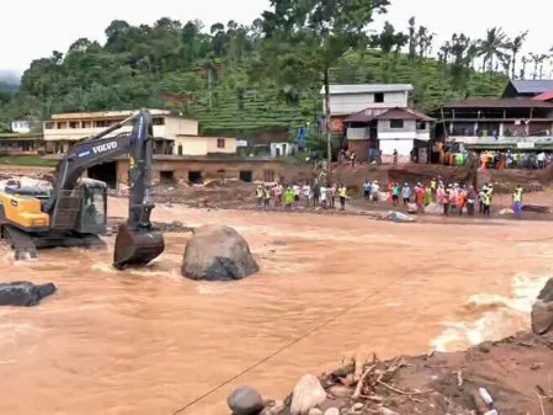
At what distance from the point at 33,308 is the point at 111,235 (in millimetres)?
12542

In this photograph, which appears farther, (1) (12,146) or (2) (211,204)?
(1) (12,146)

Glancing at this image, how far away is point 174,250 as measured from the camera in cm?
2400

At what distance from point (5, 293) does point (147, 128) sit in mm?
5711

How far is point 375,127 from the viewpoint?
51.4m

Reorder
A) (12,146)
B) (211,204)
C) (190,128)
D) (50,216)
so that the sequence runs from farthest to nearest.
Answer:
(12,146) > (190,128) > (211,204) > (50,216)

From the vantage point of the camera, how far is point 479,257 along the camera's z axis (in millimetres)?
22698

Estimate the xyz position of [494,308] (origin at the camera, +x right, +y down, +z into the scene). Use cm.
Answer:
(480, 222, 1511)

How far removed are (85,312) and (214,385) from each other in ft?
17.7

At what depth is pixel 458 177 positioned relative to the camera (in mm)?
41571

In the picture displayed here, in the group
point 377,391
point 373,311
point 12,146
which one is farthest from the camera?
point 12,146

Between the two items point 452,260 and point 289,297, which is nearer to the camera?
point 289,297

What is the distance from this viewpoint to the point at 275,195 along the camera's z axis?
1606 inches

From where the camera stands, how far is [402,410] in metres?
6.98

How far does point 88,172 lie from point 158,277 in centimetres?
4334

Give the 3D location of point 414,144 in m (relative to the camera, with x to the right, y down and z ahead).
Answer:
(10.02, -4.61, 49.95)

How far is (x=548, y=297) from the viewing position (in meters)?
14.1

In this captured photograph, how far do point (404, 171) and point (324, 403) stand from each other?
37597mm

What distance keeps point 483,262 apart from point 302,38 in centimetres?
4238

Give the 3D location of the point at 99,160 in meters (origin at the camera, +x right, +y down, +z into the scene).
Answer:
(-5.26, -1.39, 20.43)

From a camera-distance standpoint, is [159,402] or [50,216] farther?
[50,216]

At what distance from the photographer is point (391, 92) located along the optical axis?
57.9 metres

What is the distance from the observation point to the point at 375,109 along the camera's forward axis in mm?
54408
